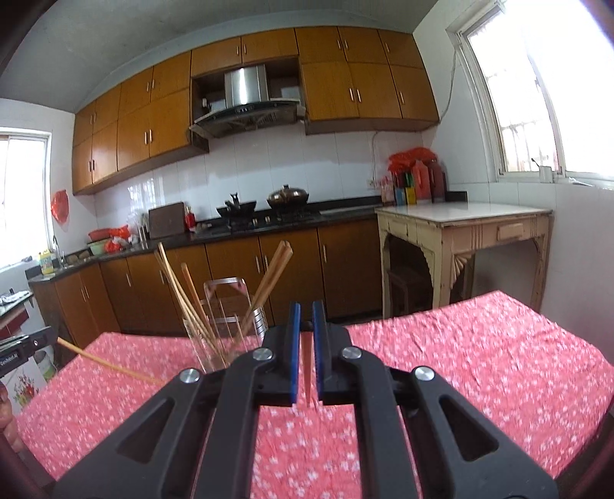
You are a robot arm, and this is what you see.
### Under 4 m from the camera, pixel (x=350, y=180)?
yes

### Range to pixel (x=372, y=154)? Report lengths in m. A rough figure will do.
1.9 m

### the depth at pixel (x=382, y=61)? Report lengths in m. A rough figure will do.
1.4 m

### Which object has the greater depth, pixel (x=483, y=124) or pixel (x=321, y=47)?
pixel (x=321, y=47)

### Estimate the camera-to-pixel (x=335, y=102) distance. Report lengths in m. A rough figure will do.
1.4 m

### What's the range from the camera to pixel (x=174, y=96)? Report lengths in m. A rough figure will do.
1.4 m

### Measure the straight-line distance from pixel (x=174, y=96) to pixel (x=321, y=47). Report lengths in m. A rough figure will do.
1.2 m

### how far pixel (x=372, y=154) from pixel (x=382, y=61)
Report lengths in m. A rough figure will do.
0.8 m

